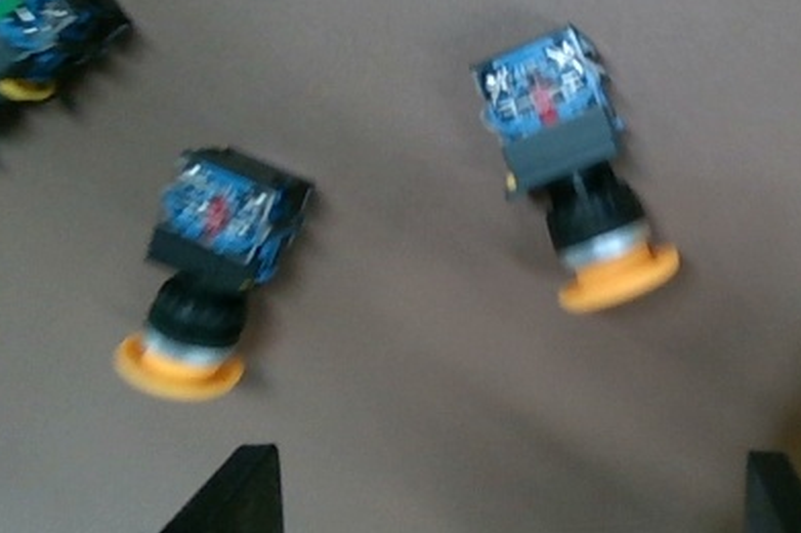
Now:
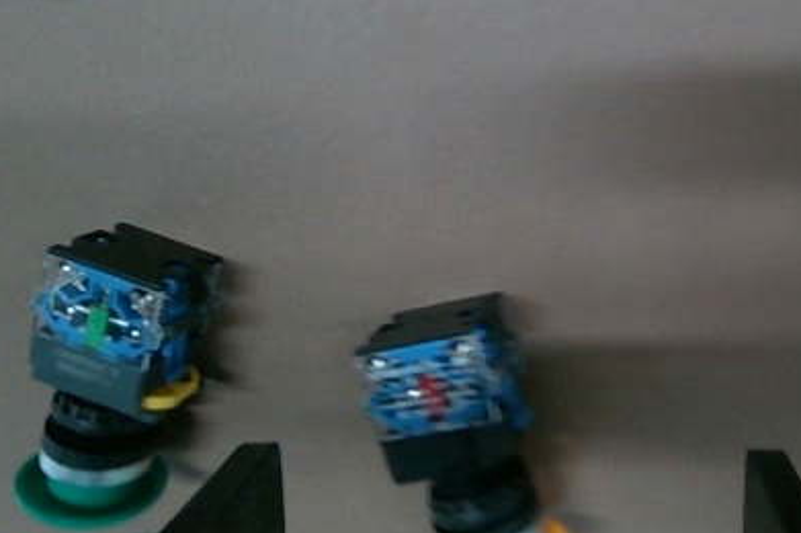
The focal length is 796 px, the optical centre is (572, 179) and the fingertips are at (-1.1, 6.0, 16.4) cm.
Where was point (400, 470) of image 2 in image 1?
[156, 251]
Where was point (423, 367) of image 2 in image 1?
[222, 192]
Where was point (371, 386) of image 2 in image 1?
[175, 185]
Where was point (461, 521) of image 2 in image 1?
[175, 313]
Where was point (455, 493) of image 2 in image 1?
[190, 288]
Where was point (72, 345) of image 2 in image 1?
out of view
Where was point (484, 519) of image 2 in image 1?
[191, 320]
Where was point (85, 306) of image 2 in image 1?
out of view
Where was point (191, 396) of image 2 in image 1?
[36, 101]
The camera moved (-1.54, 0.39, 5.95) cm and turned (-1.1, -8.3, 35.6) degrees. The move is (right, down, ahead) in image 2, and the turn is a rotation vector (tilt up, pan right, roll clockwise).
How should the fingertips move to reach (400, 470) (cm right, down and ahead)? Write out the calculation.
Match in image 1: (156, 251)
Lens distortion: small
Corrected for the turn = (156, 251) rotated by (1.1, 8.3, -35.6) degrees = (394, 415)
Parallax in y = 415 - 470 = -55 px
Pixels from centre = 415 - 179 = 236 px
Depth = (focal length * move down - pixels from centre * move ahead) / parallax = (796 * 0.39 - 236 * 5.95) / (-55) = (310.44 - 1404.2) / (-55) = -1093.76 / (-55) = 19.9 cm
Right of the camera = (x - centre x) * depth / focal length = (400 - 572) * 19.9 / 796 = -4.3 cm
Down from the camera = (y - centre y) * depth / focal length = (470 - 179) * 19.9 / 796 = 7.3 cm
From the fingertips = (right, down, depth) - fingertips = (-4.3, 7.3, 19.9) - (-1.1, 6.0, 16.4) = (-3.2, 1.3, 3.5) cm
If I closed now, would that point be between the fingertips? no
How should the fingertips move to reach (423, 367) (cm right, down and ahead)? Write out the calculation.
Match in image 1: (222, 192)
Lens distortion: small
Corrected for the turn = (222, 192) rotated by (1.1, 8.3, -35.6) degrees = (410, 335)
Parallax in y = 335 - 367 = -32 px
Pixels from centre = 335 - 179 = 156 px
Depth = (focal length * move down - pixels from centre * move ahead) / parallax = (796 * 0.39 - 156 * 5.95) / (-32) = (310.44 - 928.2) / (-32) = -617.76 / (-32) = 19.3 cm
Right of the camera = (x - centre x) * depth / focal length = (423 - 572) * 19.3 / 796 = -3.6 cm
Down from the camera = (y - centre y) * depth / focal length = (367 - 179) * 19.3 / 796 = 4.6 cm
From the fingertips = (right, down, depth) - fingertips = (-3.6, 4.6, 19.3) - (-1.1, 6.0, 16.4) = (-2.5, -1.4, 2.9) cm
If I closed now, would that point be between the fingertips? no
